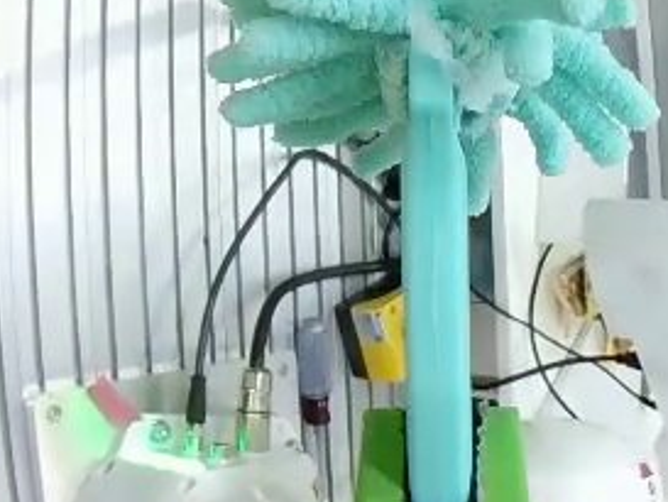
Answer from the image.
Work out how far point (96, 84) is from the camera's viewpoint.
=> ~61.4 centimetres
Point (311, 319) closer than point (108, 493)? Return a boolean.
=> false
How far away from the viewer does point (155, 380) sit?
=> ~63.8 centimetres
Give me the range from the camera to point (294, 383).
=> ~73.4 centimetres
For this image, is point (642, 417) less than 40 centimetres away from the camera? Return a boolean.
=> false
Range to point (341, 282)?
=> ~78.4 centimetres
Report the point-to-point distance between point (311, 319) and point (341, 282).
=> ~5.3 centimetres
